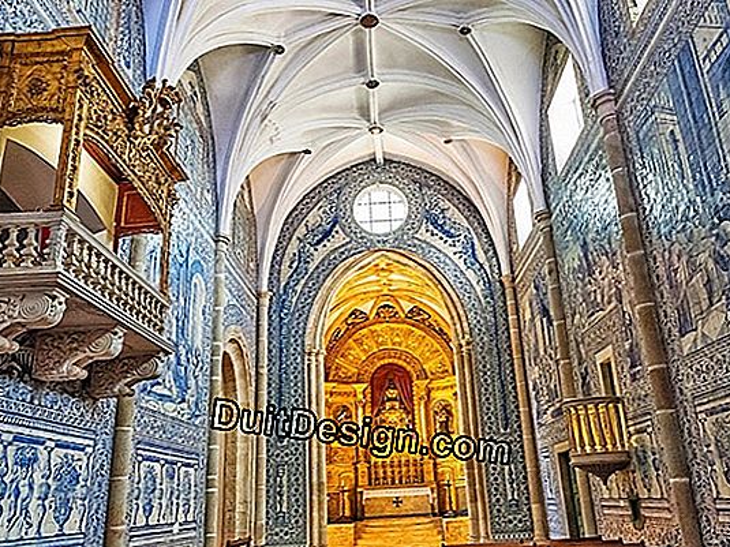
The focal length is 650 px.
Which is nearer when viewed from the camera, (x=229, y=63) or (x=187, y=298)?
(x=187, y=298)

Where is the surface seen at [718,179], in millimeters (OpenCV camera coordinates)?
(3414, -909, 6294)

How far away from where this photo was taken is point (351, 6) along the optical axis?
12.0 m

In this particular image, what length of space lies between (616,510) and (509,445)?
6.06m

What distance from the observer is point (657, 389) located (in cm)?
758

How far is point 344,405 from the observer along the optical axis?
29.9m

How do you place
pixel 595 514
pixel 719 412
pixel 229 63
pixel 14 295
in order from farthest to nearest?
1. pixel 229 63
2. pixel 595 514
3. pixel 719 412
4. pixel 14 295

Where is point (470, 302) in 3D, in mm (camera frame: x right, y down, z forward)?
(2735, 746, 16989)

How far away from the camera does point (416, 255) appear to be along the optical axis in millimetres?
17276

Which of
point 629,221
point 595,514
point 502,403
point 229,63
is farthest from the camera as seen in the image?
point 502,403

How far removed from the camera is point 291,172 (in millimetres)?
16430

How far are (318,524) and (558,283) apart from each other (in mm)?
8050

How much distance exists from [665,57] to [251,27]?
23.2 feet

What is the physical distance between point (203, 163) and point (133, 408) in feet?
19.2

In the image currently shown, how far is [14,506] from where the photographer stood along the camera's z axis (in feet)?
18.1

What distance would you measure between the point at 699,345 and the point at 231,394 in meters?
10.3

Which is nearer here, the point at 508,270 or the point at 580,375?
the point at 580,375

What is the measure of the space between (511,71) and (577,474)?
24.5 feet

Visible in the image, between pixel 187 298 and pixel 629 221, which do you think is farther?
pixel 187 298

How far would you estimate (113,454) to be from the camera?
7399 mm

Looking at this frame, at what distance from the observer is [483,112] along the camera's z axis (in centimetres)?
1372

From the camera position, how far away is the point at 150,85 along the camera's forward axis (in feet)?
23.1

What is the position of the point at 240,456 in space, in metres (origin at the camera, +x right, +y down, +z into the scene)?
(-2.75, 4.05, 14.46)
